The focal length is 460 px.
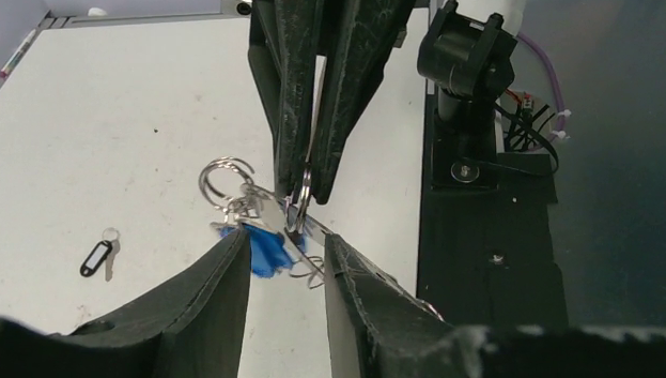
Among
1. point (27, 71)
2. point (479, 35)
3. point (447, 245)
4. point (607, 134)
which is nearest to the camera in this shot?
point (479, 35)

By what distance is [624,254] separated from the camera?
1.494ft

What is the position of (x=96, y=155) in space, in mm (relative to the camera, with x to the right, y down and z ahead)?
(-331, -46, 624)

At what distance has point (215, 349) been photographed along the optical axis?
0.302 feet

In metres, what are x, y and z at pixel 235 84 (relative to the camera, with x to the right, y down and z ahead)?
(-0.142, -0.152, 0.665)

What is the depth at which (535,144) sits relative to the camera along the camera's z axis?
54.0 centimetres

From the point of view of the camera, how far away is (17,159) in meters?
0.643

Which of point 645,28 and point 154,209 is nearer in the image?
point 154,209

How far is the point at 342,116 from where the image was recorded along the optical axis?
0.488 ft

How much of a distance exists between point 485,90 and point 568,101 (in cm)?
17.0

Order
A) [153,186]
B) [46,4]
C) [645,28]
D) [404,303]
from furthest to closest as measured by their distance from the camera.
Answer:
[46,4], [645,28], [153,186], [404,303]

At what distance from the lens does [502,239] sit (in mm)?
477

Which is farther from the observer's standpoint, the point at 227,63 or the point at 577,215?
the point at 227,63

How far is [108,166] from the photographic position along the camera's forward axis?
60.9 cm

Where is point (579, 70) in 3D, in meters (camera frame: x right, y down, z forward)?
(0.307, -0.148, 0.594)

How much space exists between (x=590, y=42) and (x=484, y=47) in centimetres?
27.9

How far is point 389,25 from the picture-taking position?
147mm

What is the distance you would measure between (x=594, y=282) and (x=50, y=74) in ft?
2.716

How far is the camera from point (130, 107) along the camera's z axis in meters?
0.670

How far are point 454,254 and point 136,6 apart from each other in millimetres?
749

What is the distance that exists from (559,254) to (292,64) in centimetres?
40.7

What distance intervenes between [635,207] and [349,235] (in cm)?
28.9

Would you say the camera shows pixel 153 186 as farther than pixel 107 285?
Yes
